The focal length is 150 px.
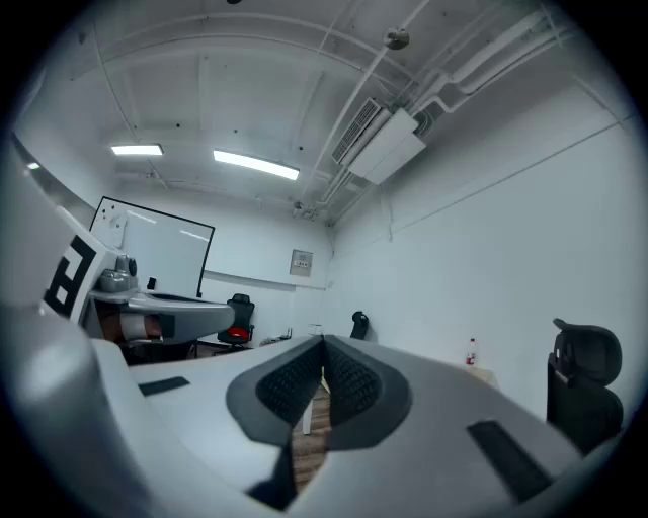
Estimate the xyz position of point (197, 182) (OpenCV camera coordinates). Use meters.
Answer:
(-2.788, -1.643, 2.533)

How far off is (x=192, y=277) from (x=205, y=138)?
99.73 inches

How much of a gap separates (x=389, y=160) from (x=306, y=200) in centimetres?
197.4

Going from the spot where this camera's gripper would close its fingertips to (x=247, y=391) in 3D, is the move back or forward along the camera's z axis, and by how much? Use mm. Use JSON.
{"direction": "back", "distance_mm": 58}

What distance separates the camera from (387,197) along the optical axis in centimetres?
217.0

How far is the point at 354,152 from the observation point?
166.4cm

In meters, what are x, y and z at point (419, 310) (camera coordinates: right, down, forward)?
(0.922, 0.515, 1.339)

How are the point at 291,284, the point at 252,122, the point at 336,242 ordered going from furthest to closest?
the point at 336,242, the point at 291,284, the point at 252,122

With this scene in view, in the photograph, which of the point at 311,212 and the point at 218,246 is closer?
the point at 218,246

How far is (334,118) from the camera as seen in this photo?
5.546ft

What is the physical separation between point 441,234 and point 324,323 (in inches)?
108.58

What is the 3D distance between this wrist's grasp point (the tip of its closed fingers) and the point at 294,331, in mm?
3293

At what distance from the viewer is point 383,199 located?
2128 millimetres

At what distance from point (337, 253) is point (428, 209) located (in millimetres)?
2110

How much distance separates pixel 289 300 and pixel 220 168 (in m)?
3.03

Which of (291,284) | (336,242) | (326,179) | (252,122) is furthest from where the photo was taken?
(336,242)

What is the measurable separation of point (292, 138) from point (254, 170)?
0.99 meters

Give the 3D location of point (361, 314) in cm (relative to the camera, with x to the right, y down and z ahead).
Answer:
(48.2, 76.6, 199.4)

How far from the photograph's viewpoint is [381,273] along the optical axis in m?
1.98

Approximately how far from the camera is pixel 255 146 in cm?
208.9

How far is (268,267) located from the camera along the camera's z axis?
3.00 m

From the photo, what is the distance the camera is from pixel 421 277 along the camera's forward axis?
1405 mm

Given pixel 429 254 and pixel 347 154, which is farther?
pixel 347 154

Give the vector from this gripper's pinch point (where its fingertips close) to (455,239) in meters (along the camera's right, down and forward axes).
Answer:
(1.162, -0.224, 1.029)

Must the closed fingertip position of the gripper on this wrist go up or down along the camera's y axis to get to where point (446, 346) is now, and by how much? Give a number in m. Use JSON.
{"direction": "down", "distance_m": 0.692}

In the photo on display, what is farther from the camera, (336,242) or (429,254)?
(336,242)

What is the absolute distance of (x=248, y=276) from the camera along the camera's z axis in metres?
2.81
